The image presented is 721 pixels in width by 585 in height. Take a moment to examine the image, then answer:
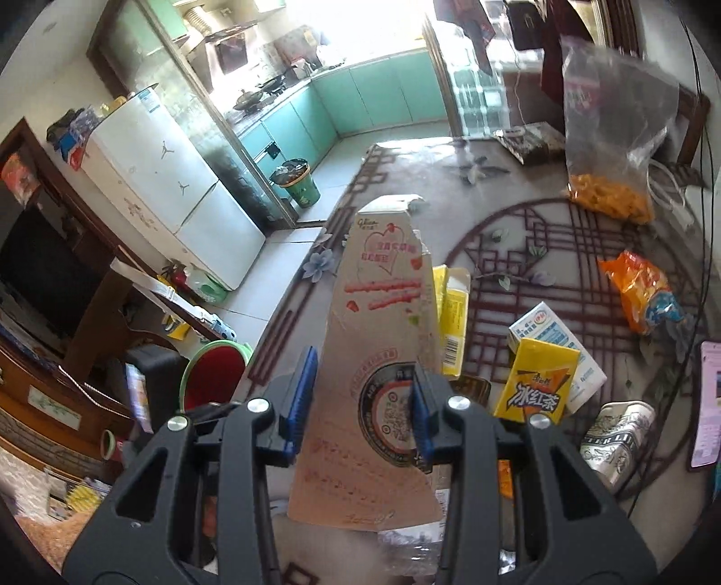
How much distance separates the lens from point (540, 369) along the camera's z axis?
0.578 ft

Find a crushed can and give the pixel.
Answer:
(618, 432)

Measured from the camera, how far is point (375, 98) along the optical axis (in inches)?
86.12

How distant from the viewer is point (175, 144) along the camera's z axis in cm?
121.7

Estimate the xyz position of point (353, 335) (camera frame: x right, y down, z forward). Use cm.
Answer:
(-0.2, 1.9, 9.9)

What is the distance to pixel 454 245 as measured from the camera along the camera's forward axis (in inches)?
14.71

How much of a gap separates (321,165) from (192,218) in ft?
4.558

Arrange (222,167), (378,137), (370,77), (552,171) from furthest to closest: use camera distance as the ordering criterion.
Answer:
(378,137) → (370,77) → (222,167) → (552,171)

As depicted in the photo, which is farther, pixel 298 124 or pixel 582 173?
pixel 298 124

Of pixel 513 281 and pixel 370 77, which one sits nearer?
pixel 513 281

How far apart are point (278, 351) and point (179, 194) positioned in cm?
146.1

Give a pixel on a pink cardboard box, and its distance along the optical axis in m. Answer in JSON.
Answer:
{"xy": [383, 324], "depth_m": 0.099}

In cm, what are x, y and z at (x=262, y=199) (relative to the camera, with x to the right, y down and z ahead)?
(-68.9, -59.0, 183.9)

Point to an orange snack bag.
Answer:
(640, 288)

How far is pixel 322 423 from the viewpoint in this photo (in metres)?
0.090

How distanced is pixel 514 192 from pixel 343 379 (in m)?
0.432

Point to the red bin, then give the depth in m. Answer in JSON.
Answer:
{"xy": [212, 378], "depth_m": 0.583}

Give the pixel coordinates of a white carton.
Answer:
(554, 338)

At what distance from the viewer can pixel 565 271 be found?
281mm

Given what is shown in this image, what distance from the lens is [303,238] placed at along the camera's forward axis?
1.823 m

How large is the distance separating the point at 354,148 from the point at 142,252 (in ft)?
6.749

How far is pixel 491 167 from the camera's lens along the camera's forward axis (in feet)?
1.455
